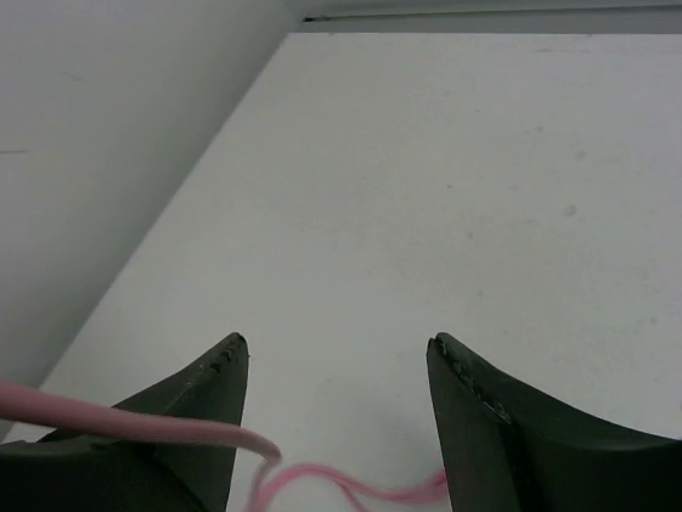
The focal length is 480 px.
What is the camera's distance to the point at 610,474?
0.048m

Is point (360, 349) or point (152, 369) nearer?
point (360, 349)

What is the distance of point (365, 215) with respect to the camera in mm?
425

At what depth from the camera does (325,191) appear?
1.534ft

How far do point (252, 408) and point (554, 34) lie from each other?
1.325 ft

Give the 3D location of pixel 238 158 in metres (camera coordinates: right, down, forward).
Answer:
(-0.123, -0.116, 0.576)

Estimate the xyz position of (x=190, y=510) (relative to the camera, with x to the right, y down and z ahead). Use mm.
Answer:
(-28, 48, 88)

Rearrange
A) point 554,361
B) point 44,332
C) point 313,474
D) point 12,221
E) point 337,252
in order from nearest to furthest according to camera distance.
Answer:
point 554,361 < point 313,474 < point 337,252 < point 12,221 < point 44,332

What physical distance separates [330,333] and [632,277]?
215 millimetres

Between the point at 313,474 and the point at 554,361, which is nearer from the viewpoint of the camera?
the point at 554,361

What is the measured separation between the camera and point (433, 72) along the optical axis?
46.6 cm

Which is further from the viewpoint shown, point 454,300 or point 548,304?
point 454,300

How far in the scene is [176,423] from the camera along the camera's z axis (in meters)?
0.082

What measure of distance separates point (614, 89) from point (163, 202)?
1.973ft

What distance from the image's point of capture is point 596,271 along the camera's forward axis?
0.299 meters

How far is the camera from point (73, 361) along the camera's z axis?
1.834 feet

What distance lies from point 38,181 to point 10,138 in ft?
0.193

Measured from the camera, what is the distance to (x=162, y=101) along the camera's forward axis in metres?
0.681

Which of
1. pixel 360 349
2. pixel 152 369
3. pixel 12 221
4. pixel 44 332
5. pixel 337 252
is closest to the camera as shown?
pixel 360 349

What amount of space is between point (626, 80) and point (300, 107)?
33.2 cm

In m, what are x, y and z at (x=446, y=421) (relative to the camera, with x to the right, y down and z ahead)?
(0.027, 0.042, 0.121)

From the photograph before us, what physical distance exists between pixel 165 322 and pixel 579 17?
485 mm

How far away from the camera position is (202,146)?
2.433ft
